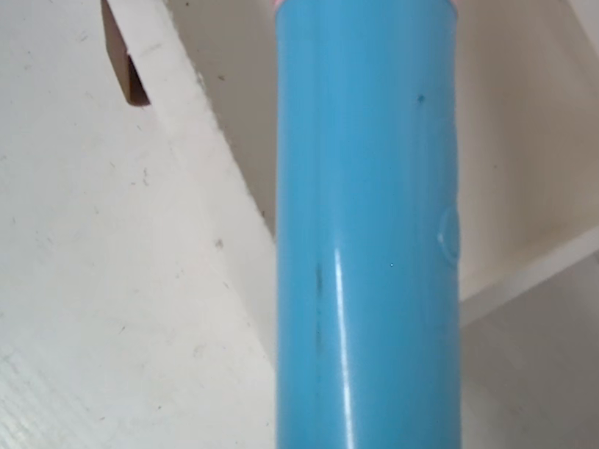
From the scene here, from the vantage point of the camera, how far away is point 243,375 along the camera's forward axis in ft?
0.65

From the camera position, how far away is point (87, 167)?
0.21 metres

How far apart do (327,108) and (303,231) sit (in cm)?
2.0

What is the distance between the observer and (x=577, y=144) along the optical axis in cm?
20.8

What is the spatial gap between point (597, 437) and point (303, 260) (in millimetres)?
178

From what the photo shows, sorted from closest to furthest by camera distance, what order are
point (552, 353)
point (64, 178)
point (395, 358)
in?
point (395, 358)
point (552, 353)
point (64, 178)

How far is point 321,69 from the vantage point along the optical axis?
85 millimetres

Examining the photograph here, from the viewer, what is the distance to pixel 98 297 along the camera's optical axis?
205mm

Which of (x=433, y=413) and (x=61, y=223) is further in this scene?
(x=61, y=223)

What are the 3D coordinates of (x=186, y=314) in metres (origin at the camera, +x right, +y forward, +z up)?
(-0.042, 0.203, -0.033)

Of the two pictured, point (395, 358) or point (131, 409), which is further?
point (131, 409)

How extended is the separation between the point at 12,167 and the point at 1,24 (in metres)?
0.06

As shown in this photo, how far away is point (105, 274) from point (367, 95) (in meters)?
0.16

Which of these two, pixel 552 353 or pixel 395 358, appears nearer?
pixel 395 358

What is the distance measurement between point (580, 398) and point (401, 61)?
0.17 metres

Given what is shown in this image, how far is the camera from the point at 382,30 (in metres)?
0.08

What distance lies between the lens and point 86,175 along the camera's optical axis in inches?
8.45

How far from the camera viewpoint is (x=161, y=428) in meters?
0.20

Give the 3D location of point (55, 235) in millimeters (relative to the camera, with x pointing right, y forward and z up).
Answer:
(-94, 210, -4)

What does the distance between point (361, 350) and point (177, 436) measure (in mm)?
144

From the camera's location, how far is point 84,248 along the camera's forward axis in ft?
0.69

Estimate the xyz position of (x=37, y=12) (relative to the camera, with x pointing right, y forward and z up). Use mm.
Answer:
(-110, 229, 85)

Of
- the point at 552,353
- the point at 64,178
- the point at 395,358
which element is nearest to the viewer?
the point at 395,358
